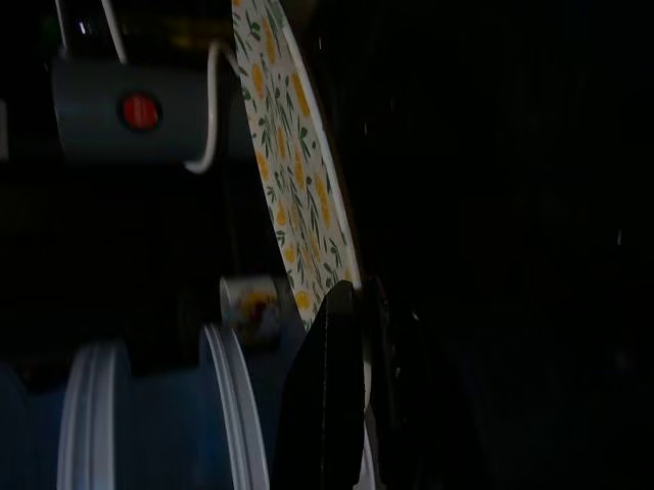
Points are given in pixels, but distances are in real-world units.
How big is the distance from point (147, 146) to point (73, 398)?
0.27 meters

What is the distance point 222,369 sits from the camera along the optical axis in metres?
0.33

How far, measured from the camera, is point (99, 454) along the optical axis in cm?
27.0

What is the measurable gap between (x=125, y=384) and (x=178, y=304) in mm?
211

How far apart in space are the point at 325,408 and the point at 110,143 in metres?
0.46

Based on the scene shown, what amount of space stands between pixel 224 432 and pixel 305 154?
0.24 m

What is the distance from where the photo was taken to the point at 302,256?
0.625 feet

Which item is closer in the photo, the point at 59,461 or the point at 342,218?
the point at 342,218

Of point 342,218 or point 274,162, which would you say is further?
point 274,162

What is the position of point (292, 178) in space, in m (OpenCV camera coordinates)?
(-0.016, -0.028, 0.184)

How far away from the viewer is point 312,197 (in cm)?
16.0

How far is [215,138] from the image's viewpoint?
1.553 ft

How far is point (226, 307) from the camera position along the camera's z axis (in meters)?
0.47

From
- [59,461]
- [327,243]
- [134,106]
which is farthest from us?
[134,106]

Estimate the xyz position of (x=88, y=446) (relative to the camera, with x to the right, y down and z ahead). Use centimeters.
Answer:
(-15.8, 13.6, 27.1)

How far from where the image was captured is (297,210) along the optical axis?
0.19m

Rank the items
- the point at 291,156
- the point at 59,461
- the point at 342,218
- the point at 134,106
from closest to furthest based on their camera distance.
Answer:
the point at 342,218 < the point at 291,156 < the point at 59,461 < the point at 134,106

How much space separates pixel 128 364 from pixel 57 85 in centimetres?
29.1

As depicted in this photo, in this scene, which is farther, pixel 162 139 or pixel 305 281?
pixel 162 139

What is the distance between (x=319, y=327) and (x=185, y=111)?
17.41 inches

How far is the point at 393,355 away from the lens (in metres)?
0.08

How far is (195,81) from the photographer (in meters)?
0.48

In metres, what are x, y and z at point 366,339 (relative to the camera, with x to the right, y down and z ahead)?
(0.008, 0.021, 0.089)
